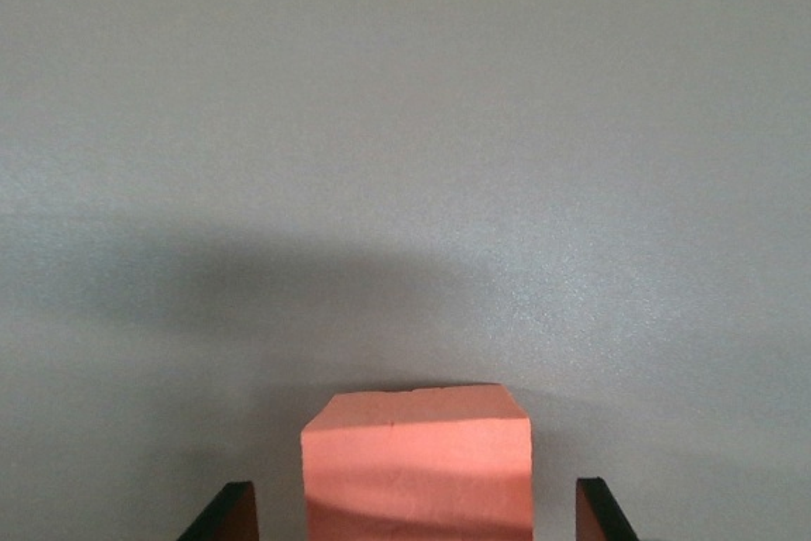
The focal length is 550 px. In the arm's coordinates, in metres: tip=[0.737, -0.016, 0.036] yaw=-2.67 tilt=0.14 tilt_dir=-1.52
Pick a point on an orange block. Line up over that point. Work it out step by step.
Orange block: at (420, 506)
Where the gripper would land: (418, 496)
Error right in the image ≈ 0.001 m
Error up in the image ≈ 0.008 m
Image right, in the arm's axes = (cos(yaw), sin(yaw)) = (cos(-2.67), sin(-2.67)) = (-0.891, -0.454)
Image up, in the arm's axes = (-sin(yaw), cos(yaw)) = (0.454, -0.891)
Move = error right * image right + error up * image up = 0.001 * (-0.891, -0.454) + 0.008 * (0.454, -0.891) = (0.003, -0.008) m
New position = tip + move = (0.737, -0.016) + (0.003, -0.008) = (0.740, -0.024) m
Distance to move = sqrt(0.003^2 + (-0.008)^2) = 0.009 m
Lined up to begin with (within 0.02 m)? 0.009 < 0.02, so yes
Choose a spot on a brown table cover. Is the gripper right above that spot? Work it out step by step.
Brown table cover: at (451, 141)
Where the gripper would land: (418, 496)
Error right in the image ≈ 0.013 m
Error up in the image ≈ 0.117 m
Image right, in the arm's axes = (cos(yaw), sin(yaw)) = (cos(-2.67), sin(-2.67)) = (-0.891, -0.454)
Image up, in the arm's axes = (-sin(yaw), cos(yaw)) = (0.454, -0.891)
Move = error right * image right + error up * image up = 0.013 * (-0.891, -0.454) + 0.117 * (0.454, -0.891) = (0.042, -0.110) m
New position = tip + move = (0.737, -0.016) + (0.042, -0.110) = (0.779, -0.126) m
Distance to move = sqrt(0.042^2 + (-0.110)^2) = 0.118 m
Lined up (within 0.02 m)? 0.118 >= 0.02, so no
